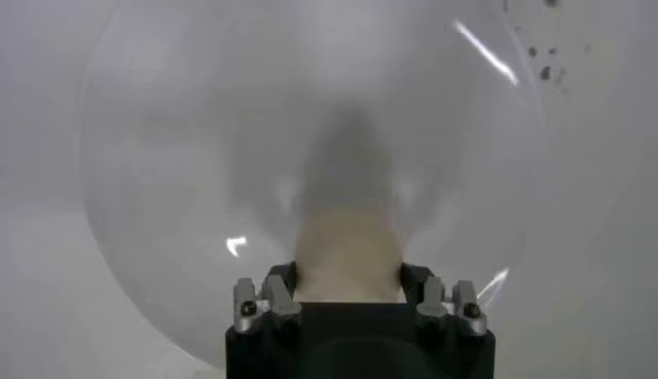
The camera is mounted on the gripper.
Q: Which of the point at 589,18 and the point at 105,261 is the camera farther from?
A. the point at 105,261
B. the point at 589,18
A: B
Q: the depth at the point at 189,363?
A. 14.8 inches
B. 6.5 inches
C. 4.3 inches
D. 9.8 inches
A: D
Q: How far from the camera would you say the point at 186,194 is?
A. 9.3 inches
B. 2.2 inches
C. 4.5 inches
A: A
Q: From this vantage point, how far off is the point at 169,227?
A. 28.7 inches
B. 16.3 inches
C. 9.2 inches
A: C
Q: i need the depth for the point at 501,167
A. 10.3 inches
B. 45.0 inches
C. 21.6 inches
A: A
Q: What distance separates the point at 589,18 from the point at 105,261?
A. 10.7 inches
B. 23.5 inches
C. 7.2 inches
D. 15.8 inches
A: D
